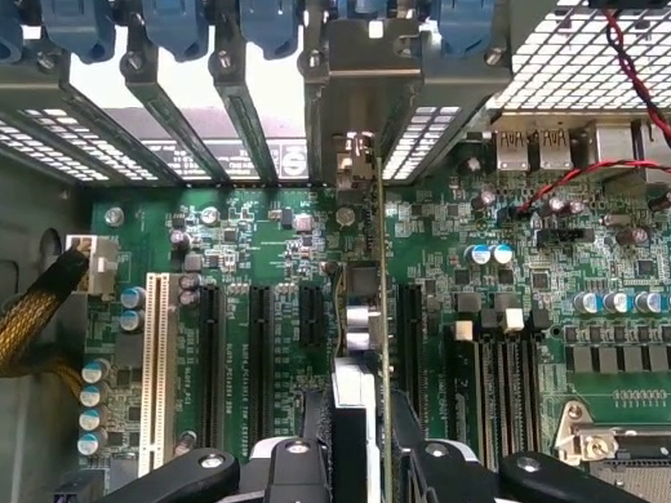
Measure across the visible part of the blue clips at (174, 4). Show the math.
Real size ≈ 1.2 cm
Opposite edges: (143, 10), (202, 0)
Size in the image = √((202 - 143)² + (10 - 0)²) = 60 px
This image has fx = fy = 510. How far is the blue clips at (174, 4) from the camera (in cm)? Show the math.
Distance from the camera = focal length · real size / size in the image = 510 · 1.2 / 60 = 10.2 cm
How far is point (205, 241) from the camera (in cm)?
22.1
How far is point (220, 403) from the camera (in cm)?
20.9
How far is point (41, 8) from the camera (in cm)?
10.2
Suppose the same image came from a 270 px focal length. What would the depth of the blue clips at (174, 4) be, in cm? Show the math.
Distance from the camera = focal length · real size / size in the image = 270 · 1.2 / 60 = 5.4 cm
